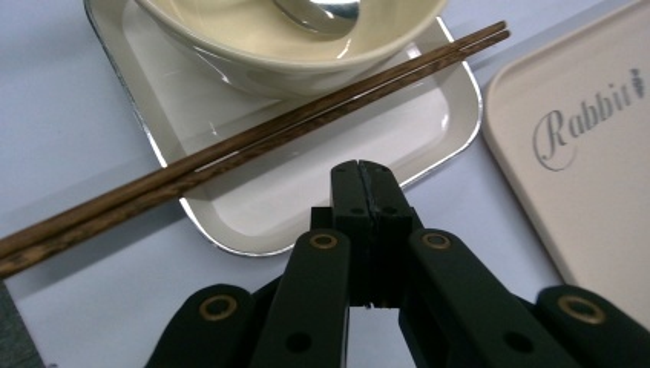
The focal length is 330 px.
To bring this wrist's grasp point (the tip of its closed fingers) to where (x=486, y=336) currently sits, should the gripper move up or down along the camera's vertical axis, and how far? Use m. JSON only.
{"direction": "down", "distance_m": 0.021}

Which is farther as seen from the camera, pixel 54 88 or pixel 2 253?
pixel 54 88

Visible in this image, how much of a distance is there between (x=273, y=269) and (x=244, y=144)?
57 millimetres

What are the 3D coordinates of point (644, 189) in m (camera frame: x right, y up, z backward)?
(0.193, -0.003, -0.199)

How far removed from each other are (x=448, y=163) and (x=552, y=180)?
0.063 metres

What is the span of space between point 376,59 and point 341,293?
0.238 ft

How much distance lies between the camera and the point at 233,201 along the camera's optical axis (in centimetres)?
15.1

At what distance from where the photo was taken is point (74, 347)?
13.3cm

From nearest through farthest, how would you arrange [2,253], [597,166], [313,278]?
[313,278] → [2,253] → [597,166]

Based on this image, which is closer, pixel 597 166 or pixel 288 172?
pixel 288 172

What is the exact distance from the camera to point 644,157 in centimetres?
20.3

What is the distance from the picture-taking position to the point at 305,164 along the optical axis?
0.161 meters

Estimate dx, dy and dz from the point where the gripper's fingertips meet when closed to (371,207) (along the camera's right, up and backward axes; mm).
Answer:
(2, -4, 25)

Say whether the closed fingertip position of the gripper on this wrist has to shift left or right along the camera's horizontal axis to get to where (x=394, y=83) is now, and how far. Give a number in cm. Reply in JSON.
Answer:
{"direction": "right", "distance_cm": 2.3}

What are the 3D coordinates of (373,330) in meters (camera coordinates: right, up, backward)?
(0.023, -0.069, -0.157)

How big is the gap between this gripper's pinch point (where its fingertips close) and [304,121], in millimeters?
48

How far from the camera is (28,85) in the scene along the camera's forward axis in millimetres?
145

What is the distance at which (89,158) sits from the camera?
146mm

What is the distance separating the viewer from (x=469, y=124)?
0.171m

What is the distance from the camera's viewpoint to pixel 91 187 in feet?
0.472

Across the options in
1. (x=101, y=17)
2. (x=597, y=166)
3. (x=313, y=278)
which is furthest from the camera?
(x=597, y=166)

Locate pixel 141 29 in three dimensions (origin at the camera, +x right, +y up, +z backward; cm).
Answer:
(-8.7, 7.3, -15.6)

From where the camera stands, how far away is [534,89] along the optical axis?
0.193 metres

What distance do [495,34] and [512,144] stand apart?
0.059 metres

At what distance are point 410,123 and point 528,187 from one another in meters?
0.075

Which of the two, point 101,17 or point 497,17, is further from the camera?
point 497,17

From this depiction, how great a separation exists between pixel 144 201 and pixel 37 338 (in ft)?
0.233
